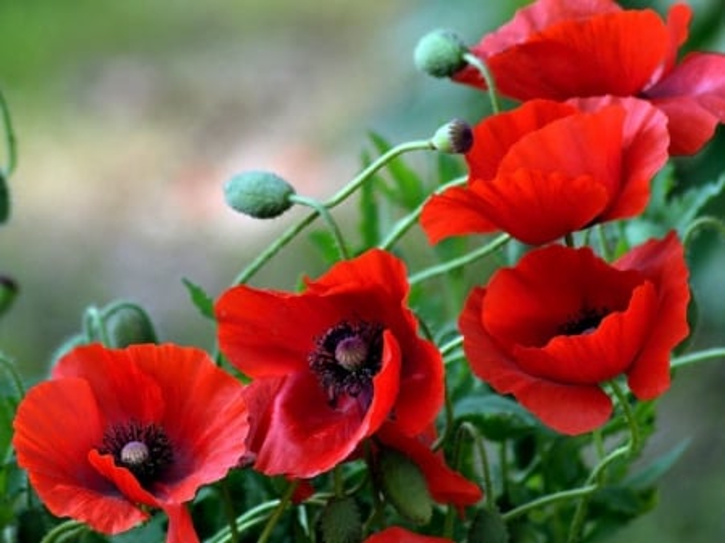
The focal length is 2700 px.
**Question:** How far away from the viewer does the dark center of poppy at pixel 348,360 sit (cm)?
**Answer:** 79.1 centimetres

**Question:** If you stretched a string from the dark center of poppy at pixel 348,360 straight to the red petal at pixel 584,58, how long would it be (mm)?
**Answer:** 131 millimetres

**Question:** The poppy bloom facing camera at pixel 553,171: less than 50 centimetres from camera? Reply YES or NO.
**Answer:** NO

